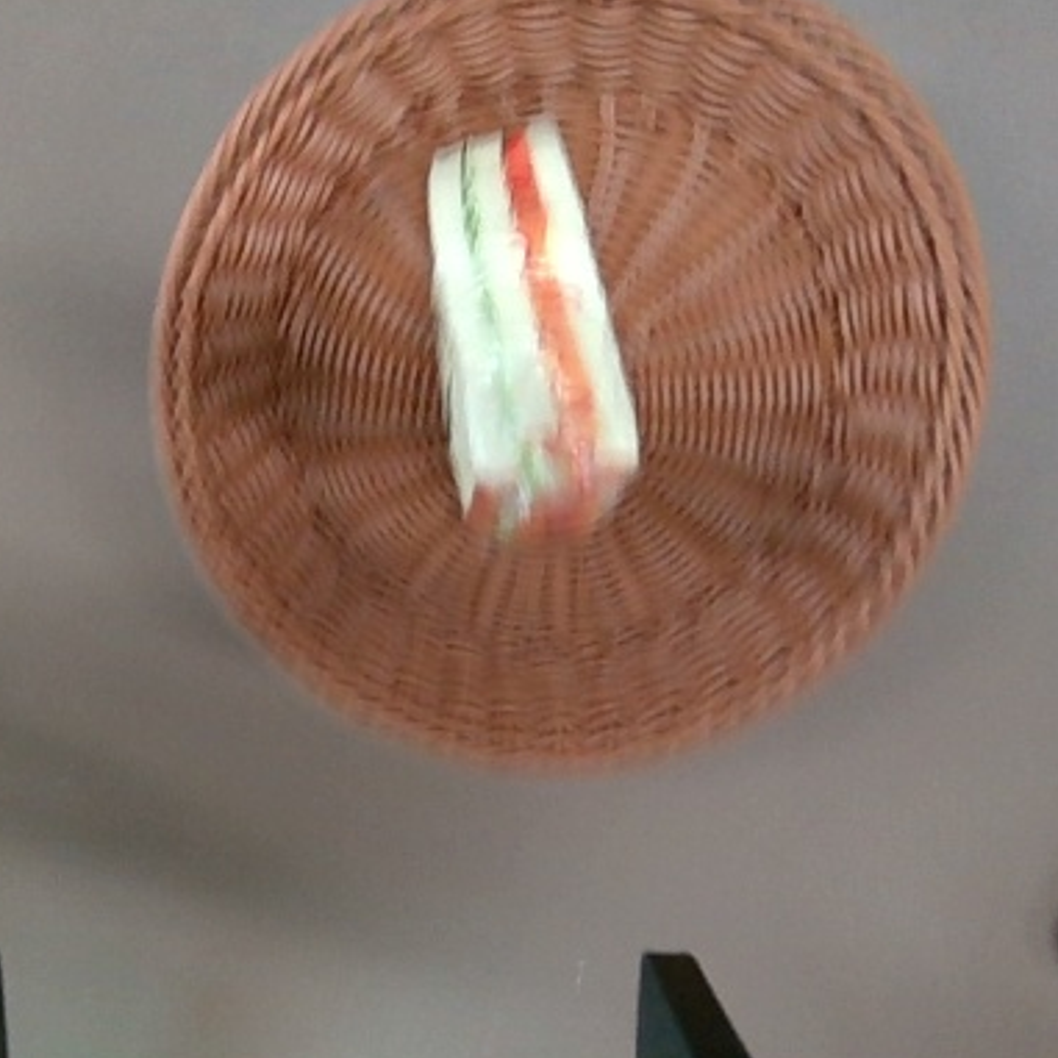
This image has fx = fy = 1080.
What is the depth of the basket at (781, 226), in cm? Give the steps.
Physical size ≈ 28.7 cm
Edges: (156, 354), (987, 354)
Apparent size = 987 − 156 = 831 px
Distance = focal length × physical size / apparent size = 1080 × 28.7 / 831 = 37.3 cm
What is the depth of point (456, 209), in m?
0.367
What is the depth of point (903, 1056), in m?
0.543
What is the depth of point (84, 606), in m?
0.494
